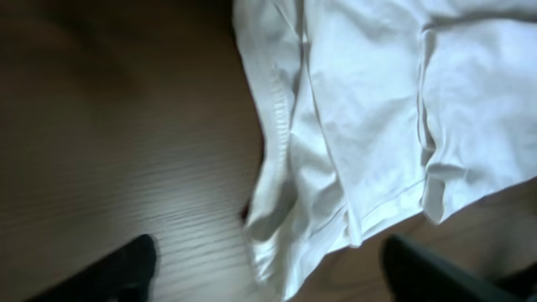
Prompt: The white garment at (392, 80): how far in front of the fingers, along the direction the hand points?
Response: Roughly 6.3 inches

Prompt: pointing line of jaws within 2 inches of the white garment
Reply YES or NO.
Response: NO

